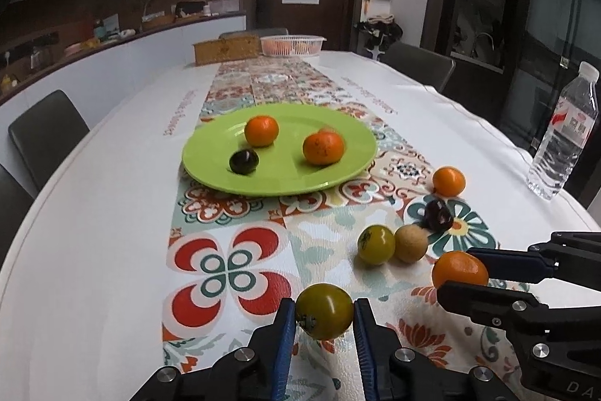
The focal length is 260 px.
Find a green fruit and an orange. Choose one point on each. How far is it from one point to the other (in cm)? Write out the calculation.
Green fruit: at (323, 306), depth ≈ 11.3 cm
Orange: at (453, 265), depth ≈ 13.2 cm
Difference in the image plane ≈ 7.4 cm
Depth difference = 13.2 - 11.3 = 1.9 cm
Straight-line distance = √(difference in the image plane² + depth difference²) = √(7.4² + 1.9²) = 7.6 cm
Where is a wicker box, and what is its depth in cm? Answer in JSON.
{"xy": [211, 51], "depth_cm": 73.6}
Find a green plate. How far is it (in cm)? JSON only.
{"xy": [283, 173], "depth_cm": 25.0}
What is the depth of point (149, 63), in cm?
124.4
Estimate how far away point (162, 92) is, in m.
0.52
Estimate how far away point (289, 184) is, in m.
0.22
